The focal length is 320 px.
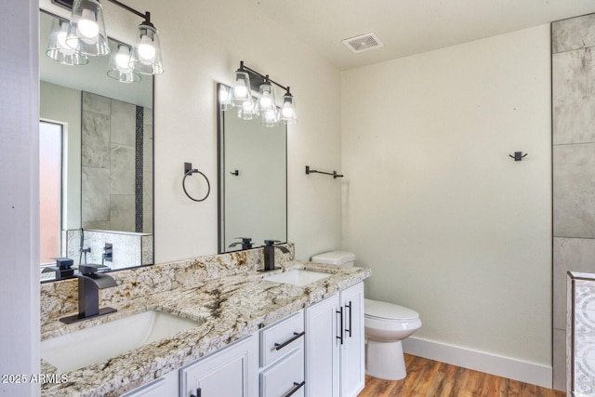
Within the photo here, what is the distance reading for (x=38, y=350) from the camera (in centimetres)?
49

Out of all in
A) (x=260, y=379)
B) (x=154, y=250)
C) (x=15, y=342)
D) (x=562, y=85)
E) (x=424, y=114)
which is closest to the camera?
(x=15, y=342)

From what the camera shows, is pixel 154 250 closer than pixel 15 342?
No

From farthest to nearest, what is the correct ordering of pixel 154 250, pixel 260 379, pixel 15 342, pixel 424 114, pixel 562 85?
pixel 424 114 > pixel 562 85 > pixel 154 250 > pixel 260 379 > pixel 15 342

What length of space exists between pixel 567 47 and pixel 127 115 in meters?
2.83

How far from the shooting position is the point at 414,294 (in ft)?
8.98

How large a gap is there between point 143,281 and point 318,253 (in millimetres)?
1585

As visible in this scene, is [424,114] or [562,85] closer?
[562,85]

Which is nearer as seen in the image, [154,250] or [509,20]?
[154,250]

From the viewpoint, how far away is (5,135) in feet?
1.50

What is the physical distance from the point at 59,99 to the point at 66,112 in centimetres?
5

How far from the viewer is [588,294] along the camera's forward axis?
1.23m

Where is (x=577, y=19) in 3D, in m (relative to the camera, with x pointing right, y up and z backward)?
(1.93, 1.23, -2.19)

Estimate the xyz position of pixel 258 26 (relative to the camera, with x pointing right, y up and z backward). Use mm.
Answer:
(-255, 1136, -2100)

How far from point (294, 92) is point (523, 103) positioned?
1705 mm

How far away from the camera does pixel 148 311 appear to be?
1.23m

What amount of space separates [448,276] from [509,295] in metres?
0.43

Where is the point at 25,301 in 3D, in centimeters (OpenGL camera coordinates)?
(-40, -15, -47)

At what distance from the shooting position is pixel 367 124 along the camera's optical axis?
2986 millimetres

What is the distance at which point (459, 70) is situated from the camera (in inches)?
102

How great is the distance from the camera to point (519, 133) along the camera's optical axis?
237 cm

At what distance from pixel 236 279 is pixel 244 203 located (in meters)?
0.49

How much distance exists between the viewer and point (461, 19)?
2217 mm
